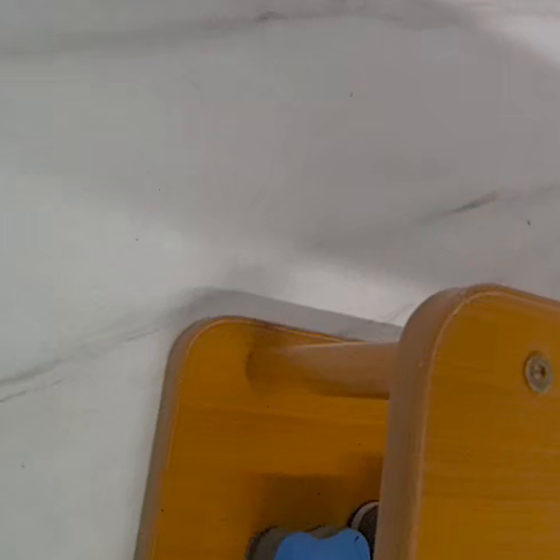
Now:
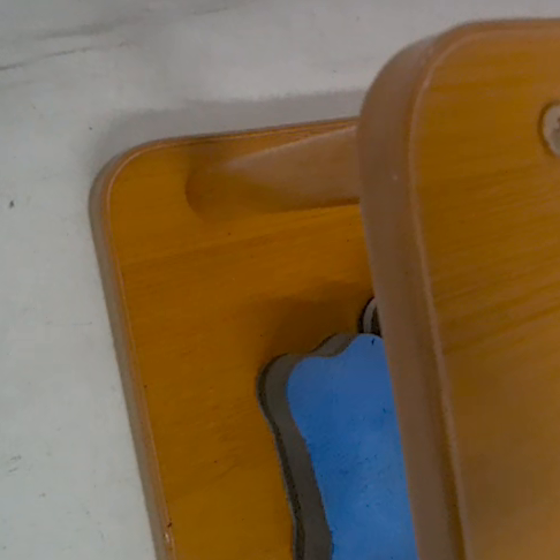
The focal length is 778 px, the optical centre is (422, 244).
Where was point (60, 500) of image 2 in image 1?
out of view
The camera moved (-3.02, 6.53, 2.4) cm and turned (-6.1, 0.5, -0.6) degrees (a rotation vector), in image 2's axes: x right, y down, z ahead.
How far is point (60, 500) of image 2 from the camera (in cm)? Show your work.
Match in image 1: out of view, so can't triangulate
Depth ≈ 20.4 cm
